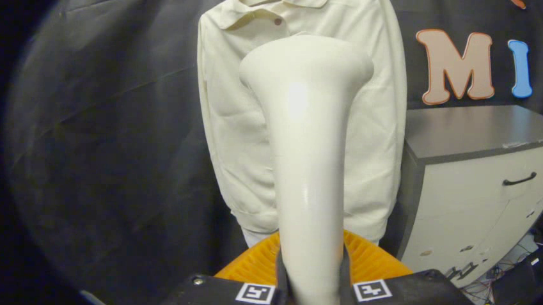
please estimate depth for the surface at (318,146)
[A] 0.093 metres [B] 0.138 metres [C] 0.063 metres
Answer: A
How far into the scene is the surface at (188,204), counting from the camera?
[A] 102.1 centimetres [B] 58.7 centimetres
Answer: B
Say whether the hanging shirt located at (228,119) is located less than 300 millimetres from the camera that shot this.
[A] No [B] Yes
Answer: A
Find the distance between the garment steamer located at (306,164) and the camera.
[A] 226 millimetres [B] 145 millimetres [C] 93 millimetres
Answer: C
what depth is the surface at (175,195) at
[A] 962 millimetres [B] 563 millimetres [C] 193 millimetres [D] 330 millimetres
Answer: B
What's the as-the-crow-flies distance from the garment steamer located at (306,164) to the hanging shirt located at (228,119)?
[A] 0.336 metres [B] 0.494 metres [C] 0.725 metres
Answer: A
